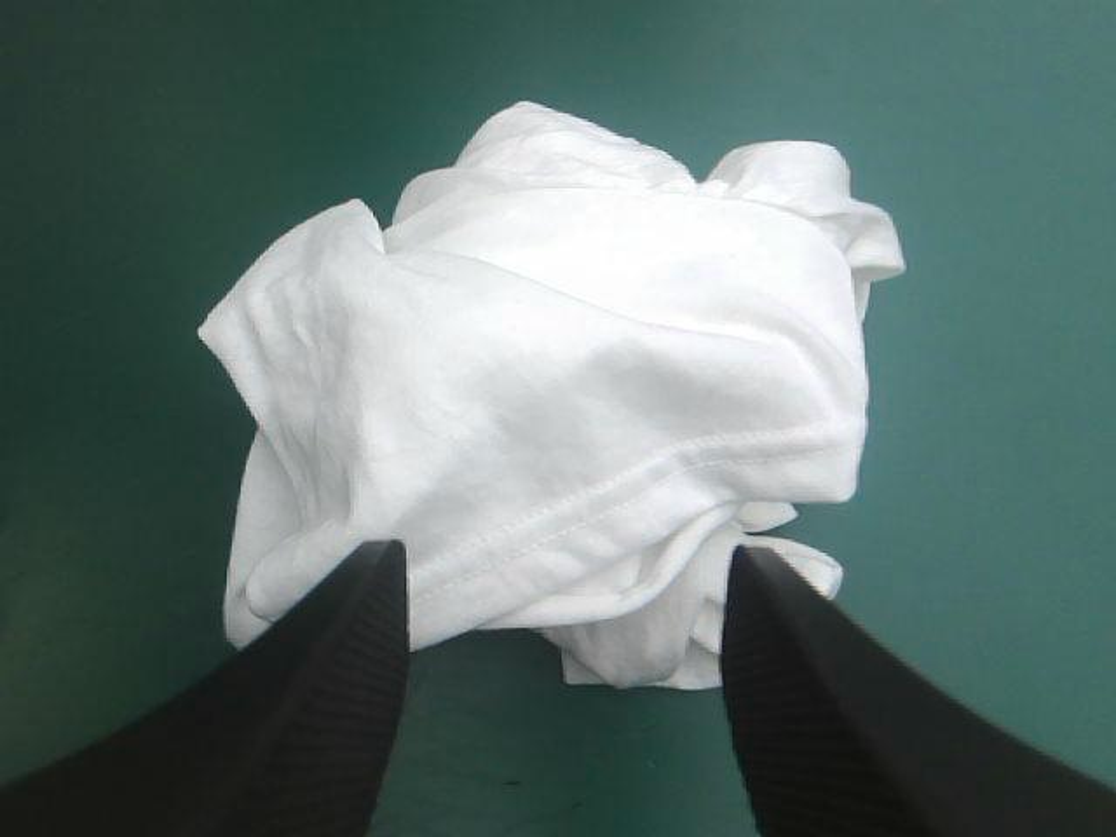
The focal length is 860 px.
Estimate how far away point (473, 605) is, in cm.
20.1
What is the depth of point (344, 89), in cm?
33.6
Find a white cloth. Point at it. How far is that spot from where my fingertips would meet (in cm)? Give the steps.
Where the fingertips would meet: pixel (565, 604), depth: about 12.2 cm
White cloth: pixel (583, 374), depth: about 19.6 cm
Forward = object depth - fingertip depth = 19.6 - 12.2 = 7.4 cm
Right of the fingertips: about 0.5 cm
Down from the fingertips: about -3.3 cm
Distance = sqrt(forward^2 + right^2 + down^2) = sqrt(7.4^2 + 0.5^2 + (-3.3)^2) = 8.1 cm
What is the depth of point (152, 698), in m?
0.270
